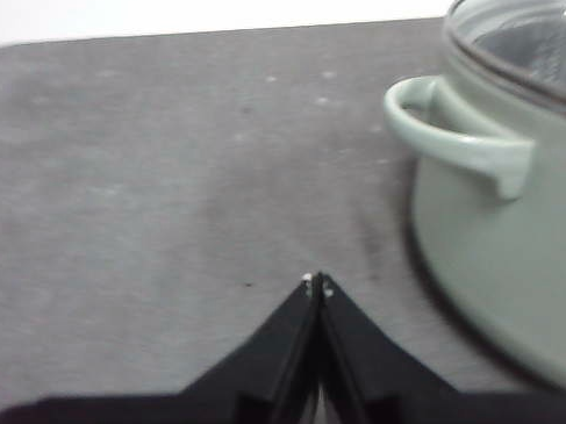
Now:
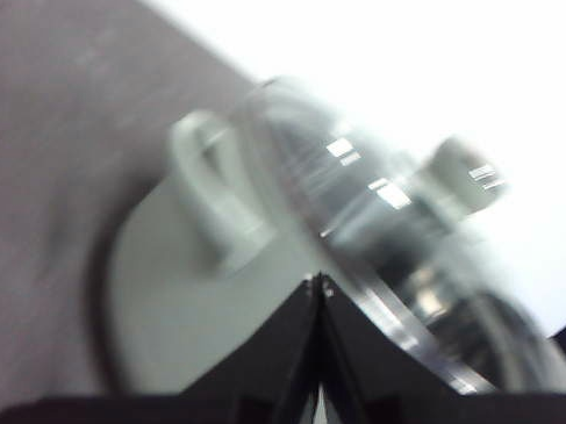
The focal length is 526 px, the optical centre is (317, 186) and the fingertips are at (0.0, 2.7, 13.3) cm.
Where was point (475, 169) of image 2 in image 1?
out of view
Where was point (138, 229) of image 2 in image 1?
[424, 206]
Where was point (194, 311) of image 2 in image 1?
[505, 250]
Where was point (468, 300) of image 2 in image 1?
out of view
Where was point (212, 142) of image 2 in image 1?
[428, 97]
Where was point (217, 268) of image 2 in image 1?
[500, 201]
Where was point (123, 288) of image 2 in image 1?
[438, 258]
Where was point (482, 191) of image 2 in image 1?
out of view
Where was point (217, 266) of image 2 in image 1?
[499, 199]
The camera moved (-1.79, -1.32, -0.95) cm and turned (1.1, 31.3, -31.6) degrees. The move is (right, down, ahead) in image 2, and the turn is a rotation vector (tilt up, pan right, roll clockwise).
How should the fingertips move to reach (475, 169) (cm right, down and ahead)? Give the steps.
Match in image 1: out of view, so can't triangulate
Estimated depth ≈ 27.8 cm
Right of the camera = (x - centre x) × depth / focal length = (475 - 317) × 27.8 / 526 = 8.4 cm
Down from the camera = (y - centre y) × depth / focal length = (169 - 186) × 27.8 / 526 = -0.9 cm
From the fingertips = (right, down, depth) - fingertips = (8.4, -0.9, 27.8) - (0.0, 2.7, 13.3) = (8.4, -3.6, 14.5) cm
If I closed now, would that point be between the fingertips? no
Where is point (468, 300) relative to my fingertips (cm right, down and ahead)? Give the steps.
Match in image 1: out of view, so can't triangulate
Estimated depth ≈ 36.9 cm
Right of the camera = (x - centre x) × depth / focal length = (468 - 317) × 36.9 / 526 = 10.6 cm
Down from the camera = (y - centre y) × depth / focal length = (300 - 186) × 36.9 / 526 = 8.0 cm
From the fingertips = (right, down, depth) - fingertips = (10.6, 8.0, 36.9) - (0.0, 2.7, 13.3) = (10.6, 5.3, 23.6) cm
If I closed now, would that point be between the fingertips? no
